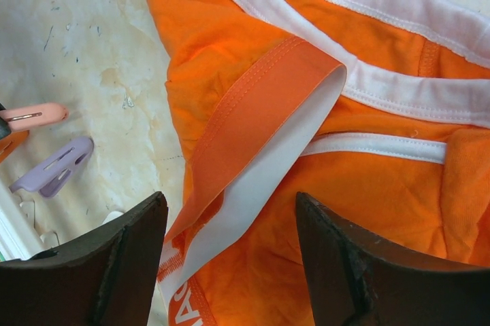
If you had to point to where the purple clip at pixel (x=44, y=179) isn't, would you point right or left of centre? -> Right.
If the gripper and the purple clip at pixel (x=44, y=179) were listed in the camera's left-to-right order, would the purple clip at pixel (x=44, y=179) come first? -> Yes.
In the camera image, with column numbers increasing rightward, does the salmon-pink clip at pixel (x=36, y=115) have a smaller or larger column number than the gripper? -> Smaller.
